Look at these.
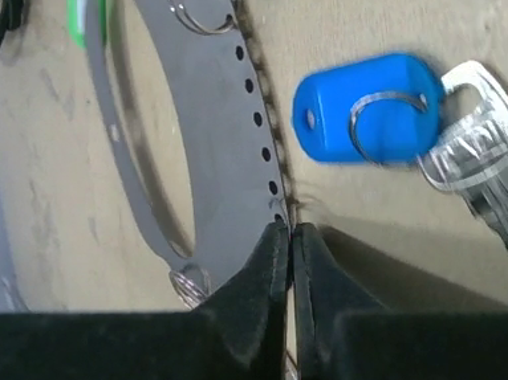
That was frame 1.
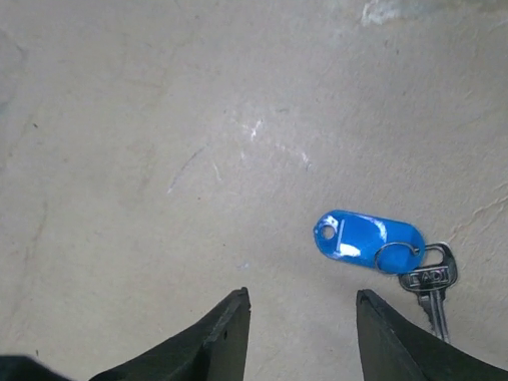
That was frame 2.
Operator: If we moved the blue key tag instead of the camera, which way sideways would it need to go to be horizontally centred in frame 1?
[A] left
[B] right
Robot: [A]
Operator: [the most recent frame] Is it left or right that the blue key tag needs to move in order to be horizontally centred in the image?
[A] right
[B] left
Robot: [B]
